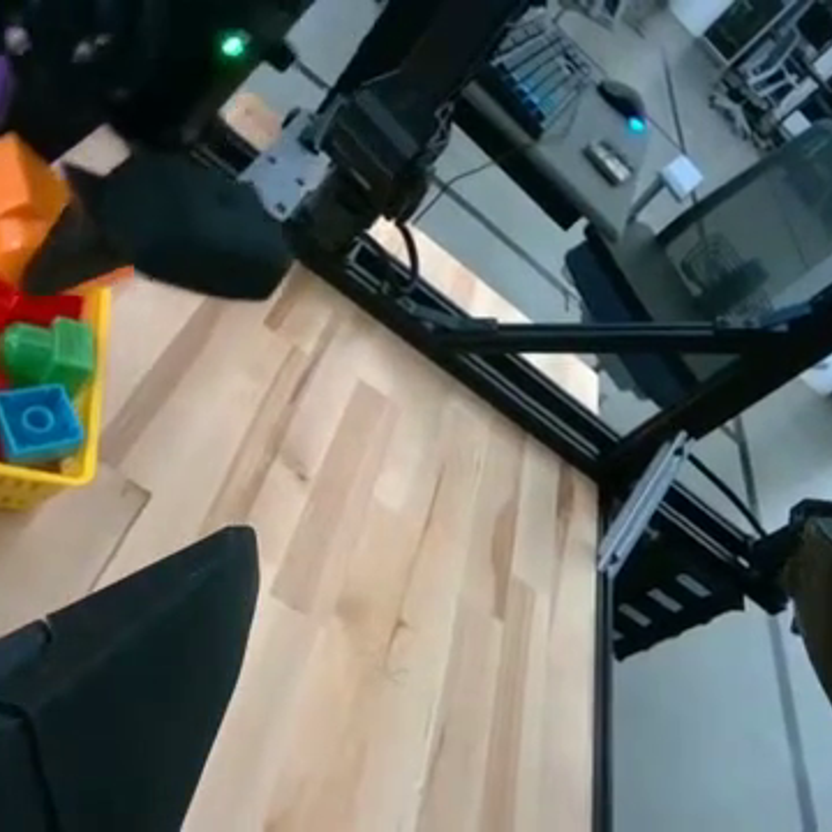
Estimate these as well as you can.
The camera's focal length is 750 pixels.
The left/right gap between the gripper fingers and the orange building block at [10, 186] measures 191 millimeters to the left.
The distance separating the blue building block at [40, 428] from the fingertips is 313 millimeters.
Looking down the gripper's axis, the fingertips are behind the orange building block at [10, 186] by 218 millimeters.
